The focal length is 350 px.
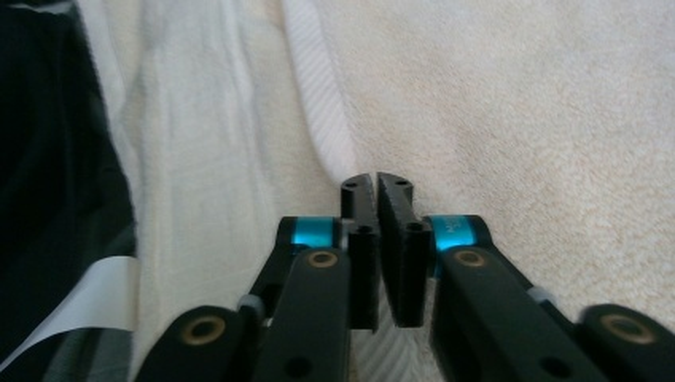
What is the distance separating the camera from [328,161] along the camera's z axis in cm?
16.8

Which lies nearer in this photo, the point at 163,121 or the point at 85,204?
the point at 163,121

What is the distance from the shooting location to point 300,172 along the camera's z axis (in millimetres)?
171

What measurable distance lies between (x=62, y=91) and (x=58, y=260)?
0.369 feet

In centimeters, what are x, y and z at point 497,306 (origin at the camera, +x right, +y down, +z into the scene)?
(2.7, 1.9, 5.7)

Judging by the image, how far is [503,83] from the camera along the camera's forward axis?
18.4 cm

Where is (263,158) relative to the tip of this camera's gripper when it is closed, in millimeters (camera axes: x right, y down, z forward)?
(-46, -23, 62)

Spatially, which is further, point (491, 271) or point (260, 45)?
point (260, 45)

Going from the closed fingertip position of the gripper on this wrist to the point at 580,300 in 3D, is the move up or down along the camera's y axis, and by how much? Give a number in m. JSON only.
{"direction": "down", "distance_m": 0.035}

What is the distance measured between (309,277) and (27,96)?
246mm

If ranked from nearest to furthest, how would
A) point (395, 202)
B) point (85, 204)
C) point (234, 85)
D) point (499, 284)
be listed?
1. point (499, 284)
2. point (395, 202)
3. point (234, 85)
4. point (85, 204)

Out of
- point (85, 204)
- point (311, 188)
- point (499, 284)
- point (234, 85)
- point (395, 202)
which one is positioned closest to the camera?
point (499, 284)

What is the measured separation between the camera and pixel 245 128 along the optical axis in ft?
0.595

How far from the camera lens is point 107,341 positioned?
0.585 feet

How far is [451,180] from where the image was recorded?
16.9cm

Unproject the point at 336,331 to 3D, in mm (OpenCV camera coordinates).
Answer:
(0, 22, 53)

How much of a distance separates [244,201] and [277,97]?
63 millimetres

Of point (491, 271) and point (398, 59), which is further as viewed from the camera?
point (398, 59)

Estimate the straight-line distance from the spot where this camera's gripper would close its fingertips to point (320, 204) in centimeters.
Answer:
5.3

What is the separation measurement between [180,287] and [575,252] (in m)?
0.166

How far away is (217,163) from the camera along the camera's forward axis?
0.174 metres

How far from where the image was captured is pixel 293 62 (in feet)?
0.661

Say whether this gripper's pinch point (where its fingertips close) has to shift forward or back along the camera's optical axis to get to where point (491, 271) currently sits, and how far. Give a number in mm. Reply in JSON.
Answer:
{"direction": "back", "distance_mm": 46}

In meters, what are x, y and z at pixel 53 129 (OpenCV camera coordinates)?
(-0.173, -0.037, 0.209)

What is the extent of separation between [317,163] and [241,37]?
0.101 metres

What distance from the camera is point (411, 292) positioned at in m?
0.082

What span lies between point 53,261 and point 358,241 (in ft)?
0.643
